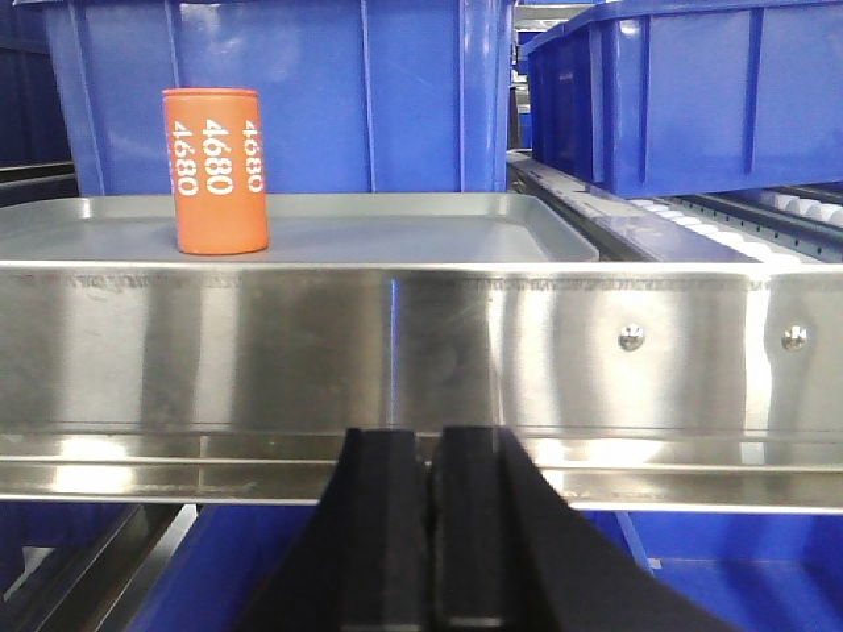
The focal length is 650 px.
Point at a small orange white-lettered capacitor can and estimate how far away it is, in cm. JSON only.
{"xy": [215, 141], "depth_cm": 31.7}
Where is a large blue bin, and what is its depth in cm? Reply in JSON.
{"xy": [33, 137], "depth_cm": 81.9}
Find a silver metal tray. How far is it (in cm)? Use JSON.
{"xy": [356, 227], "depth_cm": 43.1}
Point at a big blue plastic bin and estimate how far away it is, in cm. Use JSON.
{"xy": [663, 98], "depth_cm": 59.9}
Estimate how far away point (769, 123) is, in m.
0.60
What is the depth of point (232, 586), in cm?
80.3
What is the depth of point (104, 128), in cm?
48.0
